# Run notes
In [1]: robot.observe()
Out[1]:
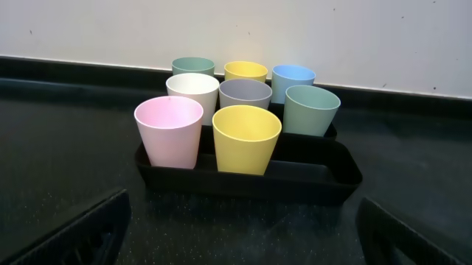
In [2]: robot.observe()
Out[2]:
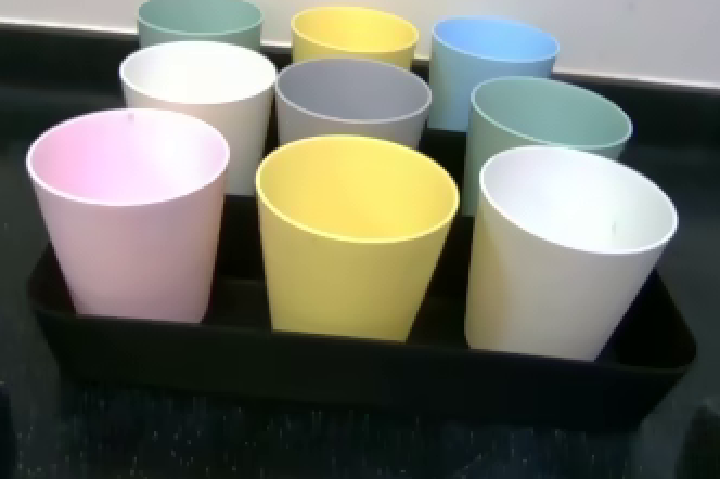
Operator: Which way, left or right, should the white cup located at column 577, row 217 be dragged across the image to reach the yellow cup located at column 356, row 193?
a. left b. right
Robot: a
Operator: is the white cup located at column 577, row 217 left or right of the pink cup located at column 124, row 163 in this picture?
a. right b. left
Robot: a
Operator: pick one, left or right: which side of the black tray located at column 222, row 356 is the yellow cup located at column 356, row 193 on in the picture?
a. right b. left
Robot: a
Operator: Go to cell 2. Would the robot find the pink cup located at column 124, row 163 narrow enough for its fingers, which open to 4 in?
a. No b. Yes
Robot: b
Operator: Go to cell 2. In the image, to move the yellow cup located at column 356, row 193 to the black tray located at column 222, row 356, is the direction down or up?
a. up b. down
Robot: b
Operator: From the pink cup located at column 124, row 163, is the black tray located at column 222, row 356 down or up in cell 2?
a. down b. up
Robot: a
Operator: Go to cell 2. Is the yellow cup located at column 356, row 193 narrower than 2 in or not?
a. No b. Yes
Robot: a
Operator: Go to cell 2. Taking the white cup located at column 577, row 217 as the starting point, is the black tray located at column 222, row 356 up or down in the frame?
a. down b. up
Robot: a
